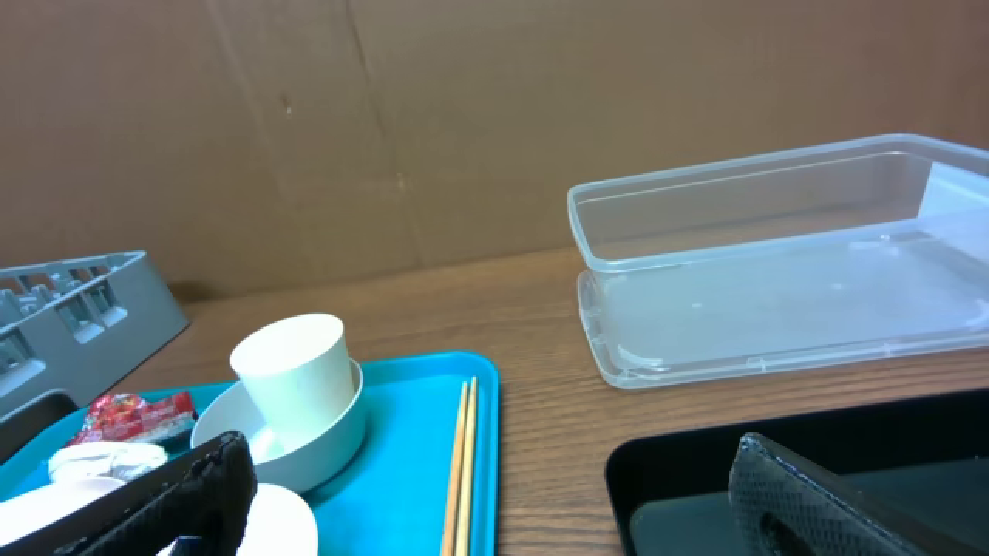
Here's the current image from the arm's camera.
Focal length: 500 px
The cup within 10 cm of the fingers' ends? No
